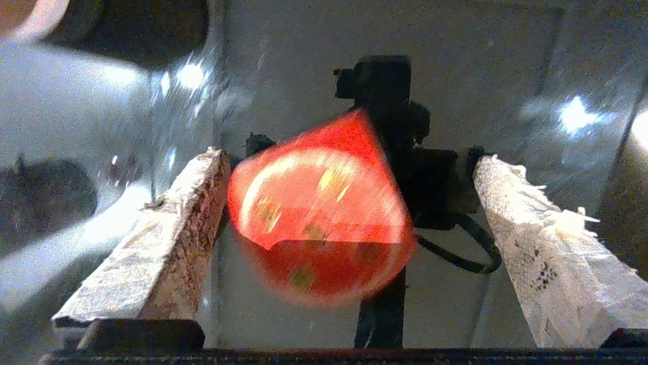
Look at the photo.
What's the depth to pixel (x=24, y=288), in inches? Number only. 7.3
